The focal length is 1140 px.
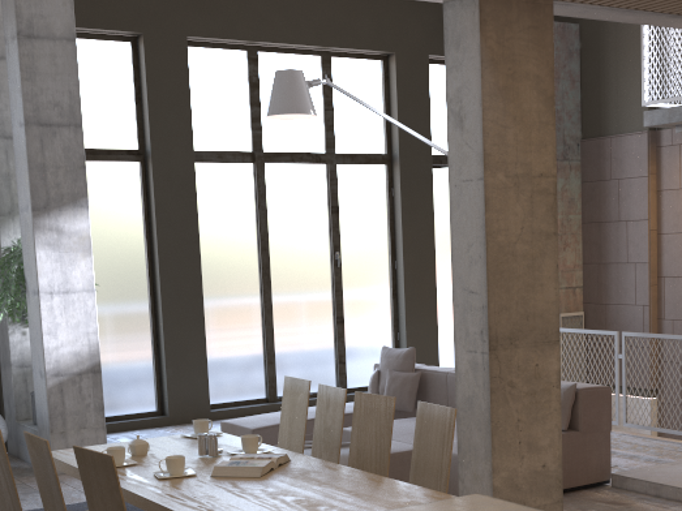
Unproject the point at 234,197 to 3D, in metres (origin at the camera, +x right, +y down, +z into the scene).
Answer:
(-1.22, -0.65, 13.60)

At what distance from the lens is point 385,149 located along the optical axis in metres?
14.6

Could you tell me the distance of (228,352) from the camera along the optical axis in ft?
44.4

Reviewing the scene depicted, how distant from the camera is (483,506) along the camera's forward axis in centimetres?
428

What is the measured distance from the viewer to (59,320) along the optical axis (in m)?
10.3

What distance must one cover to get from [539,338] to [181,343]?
281 inches

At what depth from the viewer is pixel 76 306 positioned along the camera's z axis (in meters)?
10.4

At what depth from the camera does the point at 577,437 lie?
334 inches

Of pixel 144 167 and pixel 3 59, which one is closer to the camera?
pixel 3 59

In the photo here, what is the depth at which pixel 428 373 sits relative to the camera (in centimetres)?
1024

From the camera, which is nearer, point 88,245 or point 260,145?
point 88,245

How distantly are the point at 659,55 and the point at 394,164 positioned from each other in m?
3.63

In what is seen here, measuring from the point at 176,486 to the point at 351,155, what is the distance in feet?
31.3

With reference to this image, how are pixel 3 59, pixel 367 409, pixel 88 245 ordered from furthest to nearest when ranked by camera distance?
pixel 3 59 → pixel 88 245 → pixel 367 409

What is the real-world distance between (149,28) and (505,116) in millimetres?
7340

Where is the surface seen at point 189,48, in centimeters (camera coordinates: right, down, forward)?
(-167, -227, 1337)

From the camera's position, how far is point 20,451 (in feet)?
36.7

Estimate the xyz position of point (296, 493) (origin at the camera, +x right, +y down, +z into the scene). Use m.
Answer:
(-0.19, 1.02, 4.87)

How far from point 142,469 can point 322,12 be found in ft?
30.5

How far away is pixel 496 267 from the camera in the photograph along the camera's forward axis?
636cm

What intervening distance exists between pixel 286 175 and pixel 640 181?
165 inches

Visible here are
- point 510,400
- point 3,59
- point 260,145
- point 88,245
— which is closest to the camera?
point 510,400

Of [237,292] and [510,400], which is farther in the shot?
[237,292]
